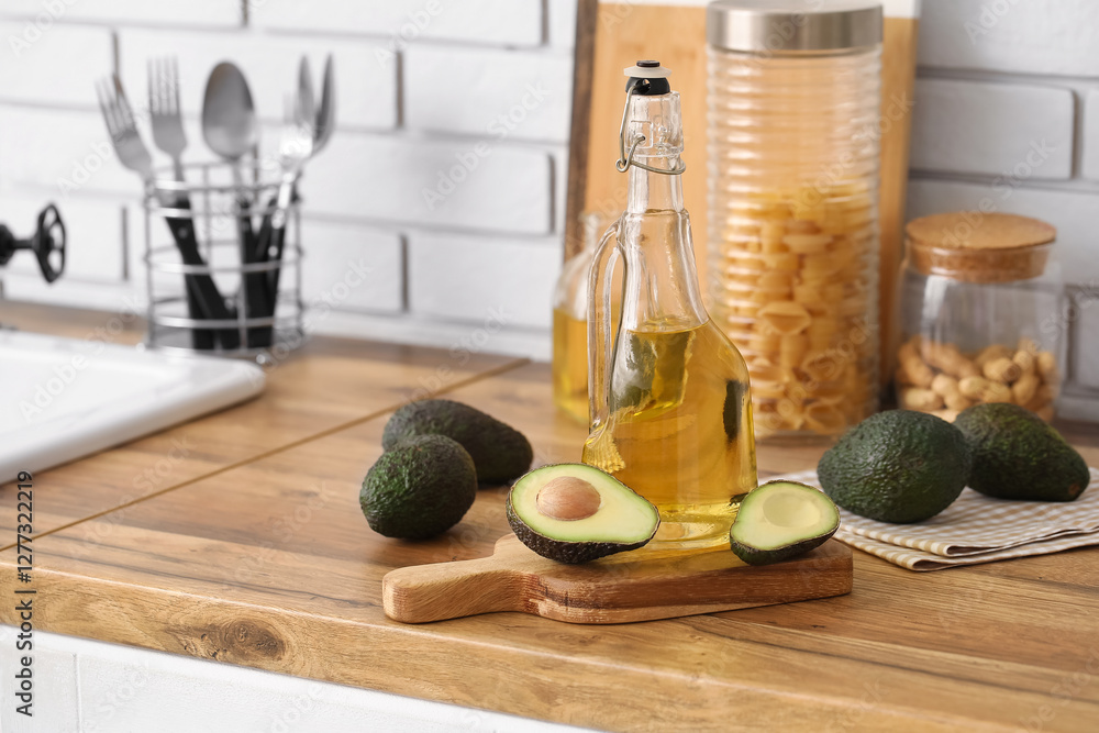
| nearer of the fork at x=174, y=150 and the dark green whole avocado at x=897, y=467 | The dark green whole avocado. |
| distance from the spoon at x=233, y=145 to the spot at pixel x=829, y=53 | 1.5ft. |
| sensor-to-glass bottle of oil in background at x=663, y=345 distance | 3.4ft. |
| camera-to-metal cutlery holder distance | 5.3ft. |
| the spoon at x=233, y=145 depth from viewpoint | 4.8ft. |
